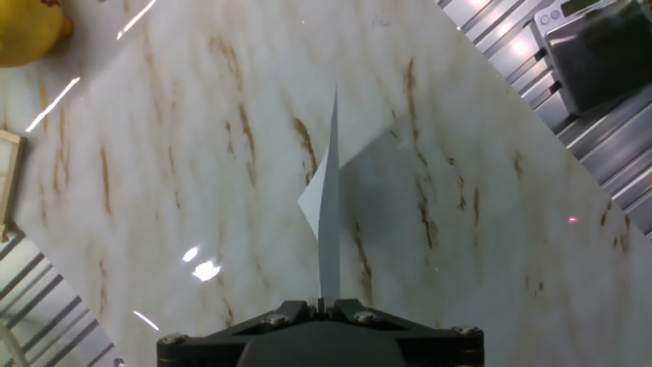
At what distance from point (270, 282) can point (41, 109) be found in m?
0.38

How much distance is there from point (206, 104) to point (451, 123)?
1.004 feet

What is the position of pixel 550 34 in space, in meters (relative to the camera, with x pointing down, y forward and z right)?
(-0.161, 0.515, 0.247)

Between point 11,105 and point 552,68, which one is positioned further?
point 11,105

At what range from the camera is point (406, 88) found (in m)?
0.55

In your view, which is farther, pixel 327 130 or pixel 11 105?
pixel 11 105

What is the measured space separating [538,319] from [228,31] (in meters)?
0.52

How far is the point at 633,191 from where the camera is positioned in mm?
533

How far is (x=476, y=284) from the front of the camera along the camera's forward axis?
1.849 ft

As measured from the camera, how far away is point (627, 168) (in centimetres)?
53.2

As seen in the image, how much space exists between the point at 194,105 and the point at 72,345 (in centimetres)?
37.8

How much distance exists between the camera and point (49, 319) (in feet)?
2.12

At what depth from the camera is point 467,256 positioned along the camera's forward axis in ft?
1.84

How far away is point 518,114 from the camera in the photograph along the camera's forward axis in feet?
1.77

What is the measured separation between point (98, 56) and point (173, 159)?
16.5 centimetres

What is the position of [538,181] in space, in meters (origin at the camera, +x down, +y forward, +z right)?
(0.003, 0.543, 0.246)

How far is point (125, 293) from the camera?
0.63 m

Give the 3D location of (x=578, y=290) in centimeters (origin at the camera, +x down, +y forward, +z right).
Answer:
(13.1, 54.9, 29.5)

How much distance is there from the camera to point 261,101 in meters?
0.58

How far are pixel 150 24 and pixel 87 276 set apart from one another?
13.69 inches
